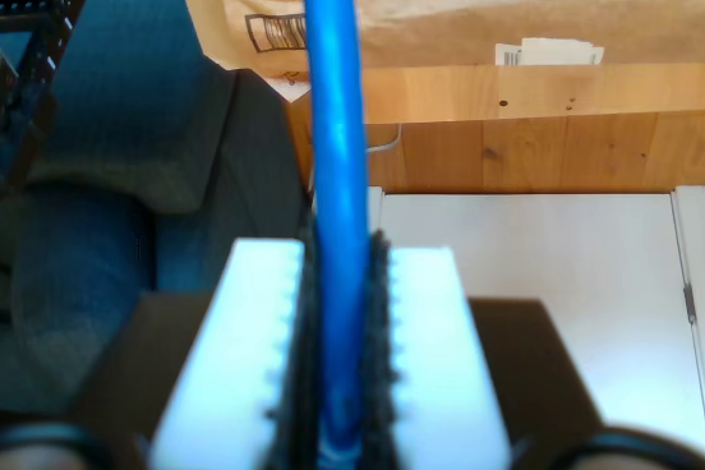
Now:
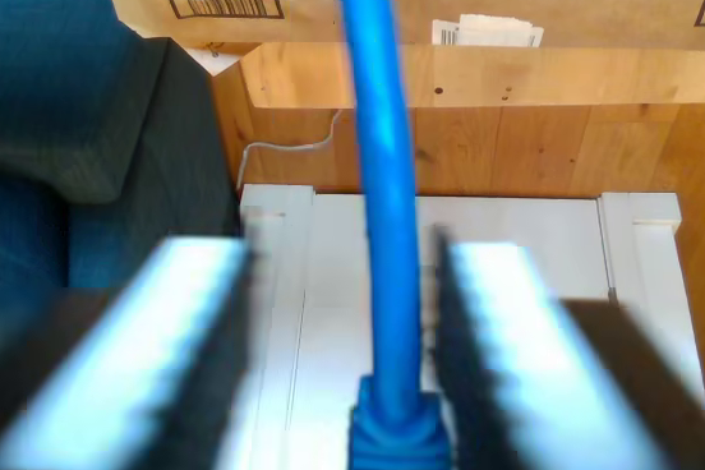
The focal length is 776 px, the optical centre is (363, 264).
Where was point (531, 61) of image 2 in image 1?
[595, 75]
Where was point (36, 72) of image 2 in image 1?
[122, 92]
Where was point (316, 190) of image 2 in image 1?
[385, 191]
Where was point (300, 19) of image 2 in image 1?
[370, 48]
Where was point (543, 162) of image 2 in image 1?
[613, 158]
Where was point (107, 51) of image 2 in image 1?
[187, 70]
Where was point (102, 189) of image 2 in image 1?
[185, 200]
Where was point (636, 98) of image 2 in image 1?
[701, 105]
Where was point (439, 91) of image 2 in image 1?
[504, 104]
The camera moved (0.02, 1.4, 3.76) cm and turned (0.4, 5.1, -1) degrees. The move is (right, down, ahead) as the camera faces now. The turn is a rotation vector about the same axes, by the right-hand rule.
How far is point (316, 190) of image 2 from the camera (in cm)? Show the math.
Same point in image 1: (385, 191)
Lens distortion: small
Corrected for the turn = (385, 191) rotated by (-0.4, -5.1, 1) degrees = (317, 196)
Disparity in y = 196 − 190 = 6 px, too small to triangulate
Estimated depth ≈ 206.6 cm
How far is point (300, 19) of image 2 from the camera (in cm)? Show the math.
Same point in image 1: (370, 48)
Lens distortion: small
Corrected for the turn = (370, 48) rotated by (-0.4, -5.1, 1) degrees = (305, 53)
Disparity in y = 53 − 19 = 34 px
Pixels from centre = 53 − 264 = -211 px
Depth = (focal length × move down − pixels from centre × move ahead) / disparity = (776 × 1.4 − (-211) × 3.76) / 34 = (1086.4 − (-793.36)) / 34 = 1879.76 / 34 = 55.3 cm
